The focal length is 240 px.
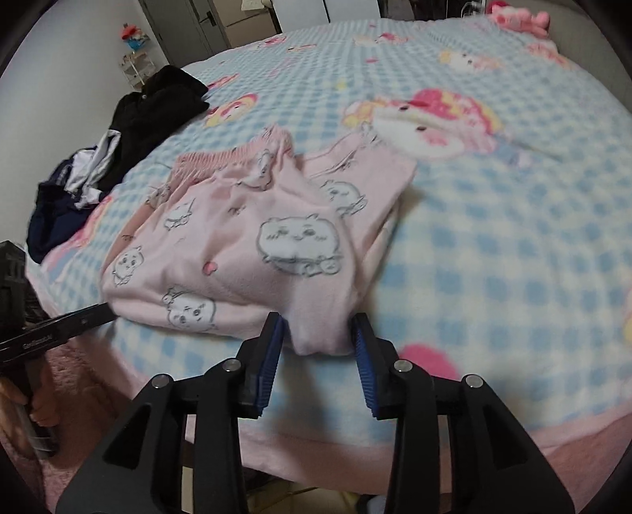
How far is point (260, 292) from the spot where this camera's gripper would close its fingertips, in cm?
3.6

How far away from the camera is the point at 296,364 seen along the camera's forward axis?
117 millimetres

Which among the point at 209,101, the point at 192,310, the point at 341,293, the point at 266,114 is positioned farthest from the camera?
the point at 209,101

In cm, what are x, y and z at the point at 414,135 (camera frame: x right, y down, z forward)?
(9.4, -11.6, 19.5)

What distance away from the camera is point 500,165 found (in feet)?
0.503

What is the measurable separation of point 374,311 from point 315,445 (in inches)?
3.00

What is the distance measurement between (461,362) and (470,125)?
236 mm

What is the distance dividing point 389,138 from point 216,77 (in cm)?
77.5

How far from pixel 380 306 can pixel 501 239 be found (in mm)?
91

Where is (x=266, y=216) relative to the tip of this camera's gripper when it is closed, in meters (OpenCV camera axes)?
(-0.028, -0.059, 0.003)

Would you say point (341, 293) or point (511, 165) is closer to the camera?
point (341, 293)

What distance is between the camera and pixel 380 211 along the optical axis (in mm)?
135

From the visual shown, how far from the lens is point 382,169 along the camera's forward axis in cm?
15.4

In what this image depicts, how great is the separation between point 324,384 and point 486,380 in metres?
0.083

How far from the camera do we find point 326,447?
0.091 metres

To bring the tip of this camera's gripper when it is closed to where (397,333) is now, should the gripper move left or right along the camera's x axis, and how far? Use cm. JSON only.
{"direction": "right", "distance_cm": 4.0}

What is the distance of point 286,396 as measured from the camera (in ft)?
0.358

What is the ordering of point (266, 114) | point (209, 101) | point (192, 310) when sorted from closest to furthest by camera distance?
point (192, 310), point (266, 114), point (209, 101)

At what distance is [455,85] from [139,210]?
449mm

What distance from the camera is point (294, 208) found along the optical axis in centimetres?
13.4

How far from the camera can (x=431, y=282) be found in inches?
4.71

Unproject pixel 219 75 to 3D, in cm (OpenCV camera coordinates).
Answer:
(-33.4, -63.3, 61.9)

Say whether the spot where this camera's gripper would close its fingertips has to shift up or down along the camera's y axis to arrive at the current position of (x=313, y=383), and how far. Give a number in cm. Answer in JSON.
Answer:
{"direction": "down", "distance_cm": 2.6}

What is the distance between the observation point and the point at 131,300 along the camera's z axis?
0.148 metres

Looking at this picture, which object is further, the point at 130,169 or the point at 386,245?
the point at 130,169

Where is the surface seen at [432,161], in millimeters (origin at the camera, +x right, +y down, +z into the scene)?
(96, -78, 170)

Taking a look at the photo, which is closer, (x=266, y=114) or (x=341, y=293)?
(x=341, y=293)
